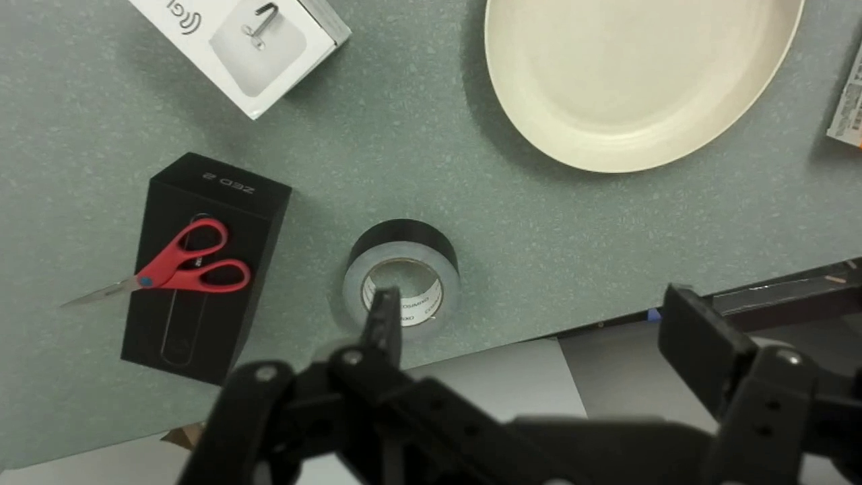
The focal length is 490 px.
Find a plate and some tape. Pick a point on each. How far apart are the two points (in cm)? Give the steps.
Plate: pixel (632, 148), depth ≈ 45.8 cm
Tape: pixel (404, 232), depth ≈ 47.8 cm
Difference across the image ≈ 22.6 cm
Depth difference = 47.8 − 45.8 = 2.0 cm
Distance = √(difference across the image² + depth difference²) = √(22.6² + 2.0²) = 22.7 cm
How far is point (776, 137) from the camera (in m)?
0.475
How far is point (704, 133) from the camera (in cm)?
44.2
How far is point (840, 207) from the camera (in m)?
0.511
